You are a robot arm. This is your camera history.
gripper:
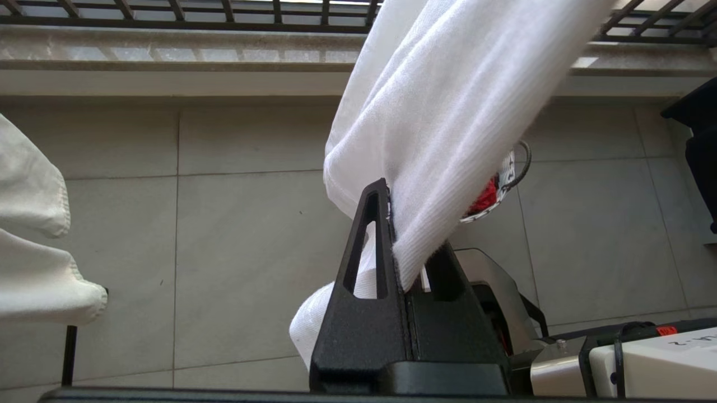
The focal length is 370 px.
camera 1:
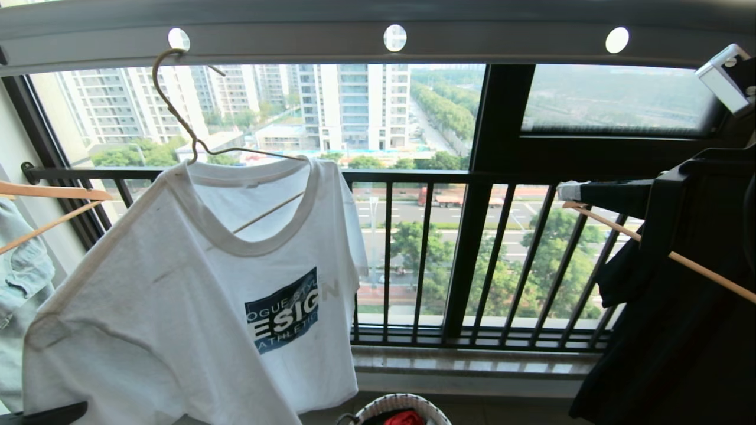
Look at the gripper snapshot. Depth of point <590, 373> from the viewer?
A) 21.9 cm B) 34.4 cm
B
